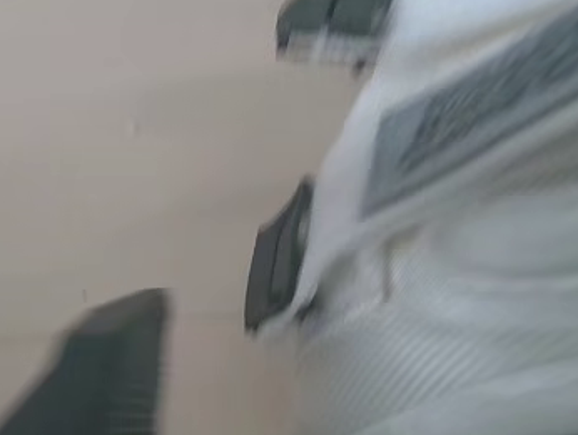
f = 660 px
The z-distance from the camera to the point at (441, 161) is 3.3 in.
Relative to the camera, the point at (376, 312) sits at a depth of 3.4 in.
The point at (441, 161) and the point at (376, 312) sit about 0.8 in from each other.
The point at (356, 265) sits 3.6 in from the camera.
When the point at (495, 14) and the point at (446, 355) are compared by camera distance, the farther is the point at (495, 14).
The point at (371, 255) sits 3.5 in from the camera.
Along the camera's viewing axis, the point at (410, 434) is 3.0 in out.
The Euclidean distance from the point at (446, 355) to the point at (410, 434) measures 0.4 in.
